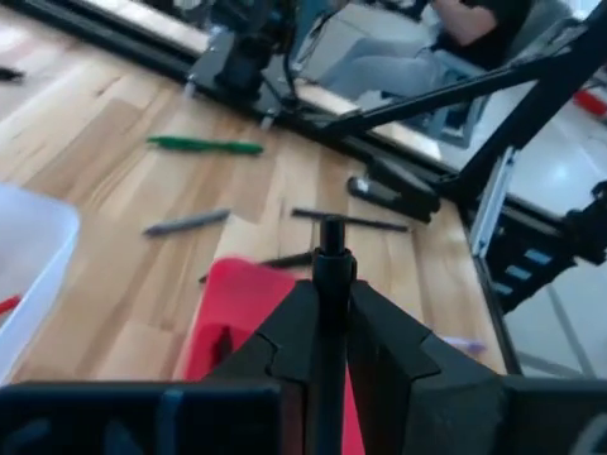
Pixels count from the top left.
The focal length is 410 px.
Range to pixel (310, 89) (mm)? 666
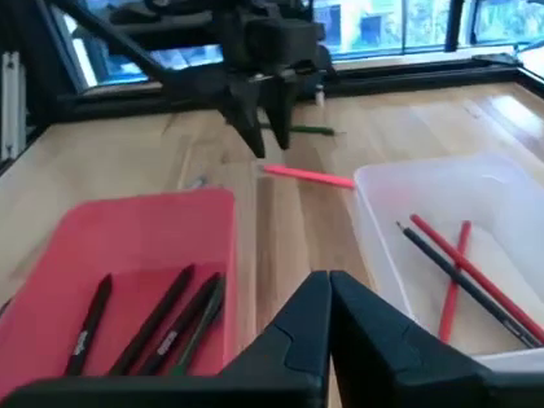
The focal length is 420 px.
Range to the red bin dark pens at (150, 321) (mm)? 295
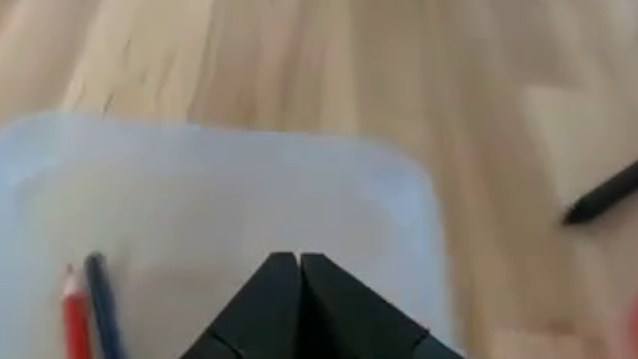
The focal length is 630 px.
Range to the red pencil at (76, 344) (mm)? 205
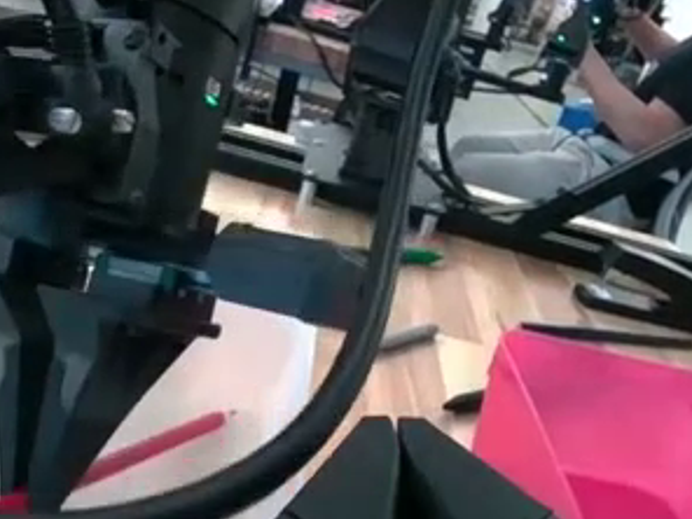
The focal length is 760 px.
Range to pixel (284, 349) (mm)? 346
